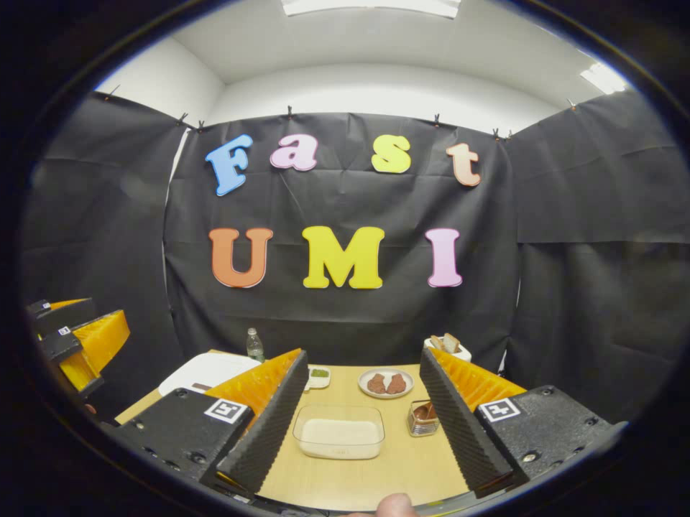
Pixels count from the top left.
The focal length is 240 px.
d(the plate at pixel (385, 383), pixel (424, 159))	1.186 metres
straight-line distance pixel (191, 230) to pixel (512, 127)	2.136 metres
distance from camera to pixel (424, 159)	1.059 metres
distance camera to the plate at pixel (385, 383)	0.726 metres
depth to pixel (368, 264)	1.030 metres
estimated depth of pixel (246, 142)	0.938 metres
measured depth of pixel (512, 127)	1.072 metres
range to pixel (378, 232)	1.034 metres
